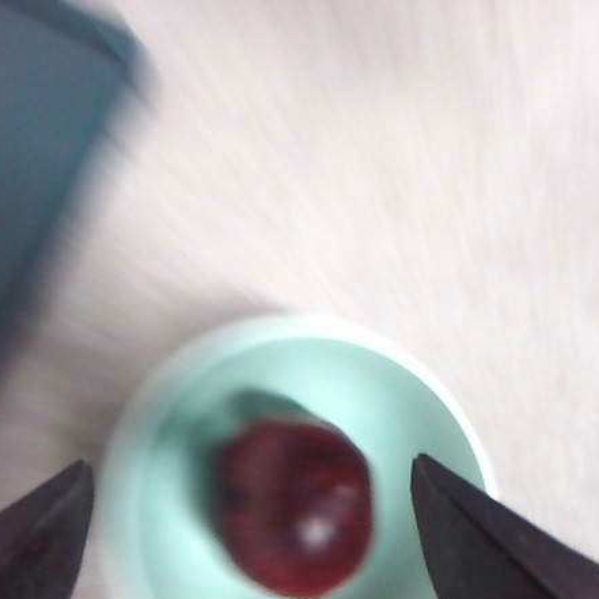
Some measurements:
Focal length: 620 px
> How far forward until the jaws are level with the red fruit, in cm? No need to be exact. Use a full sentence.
Measured along the approach axis, the fingertips are short of the red fruit by 6 centimeters.
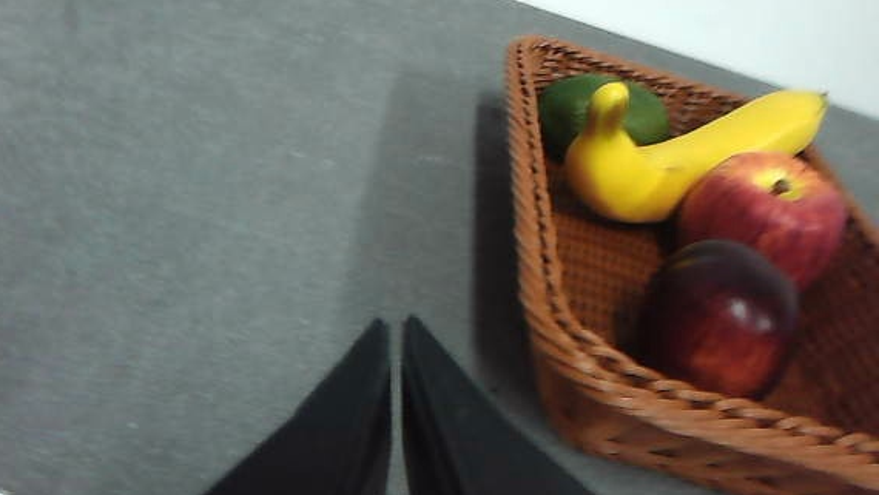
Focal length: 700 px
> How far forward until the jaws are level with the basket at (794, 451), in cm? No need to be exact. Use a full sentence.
Measured along the approach axis, the fingertips are short of the basket by 7 centimeters.
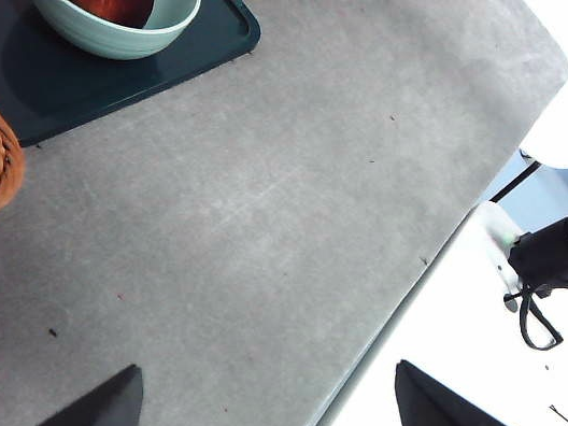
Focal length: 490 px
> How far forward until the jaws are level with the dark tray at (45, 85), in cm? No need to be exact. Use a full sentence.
Measured along the approach axis, the fingertips are short of the dark tray by 24 centimeters.
